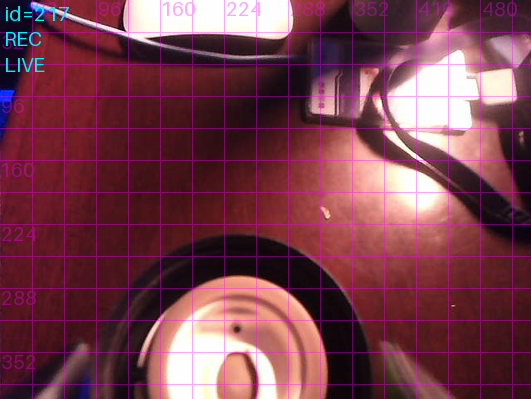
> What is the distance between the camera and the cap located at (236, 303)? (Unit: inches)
3.5
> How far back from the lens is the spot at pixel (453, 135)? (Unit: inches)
9.6
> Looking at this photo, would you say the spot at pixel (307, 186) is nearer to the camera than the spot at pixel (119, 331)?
No.
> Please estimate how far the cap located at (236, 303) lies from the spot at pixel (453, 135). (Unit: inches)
8.2
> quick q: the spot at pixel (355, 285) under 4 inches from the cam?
No.
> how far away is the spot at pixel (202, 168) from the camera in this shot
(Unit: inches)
8.8
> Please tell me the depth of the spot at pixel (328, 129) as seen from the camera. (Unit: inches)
9.4
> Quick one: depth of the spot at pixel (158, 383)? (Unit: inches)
3.1
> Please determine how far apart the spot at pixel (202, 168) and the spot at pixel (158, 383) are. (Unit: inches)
6.1
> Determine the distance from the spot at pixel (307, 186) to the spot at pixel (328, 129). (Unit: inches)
1.7
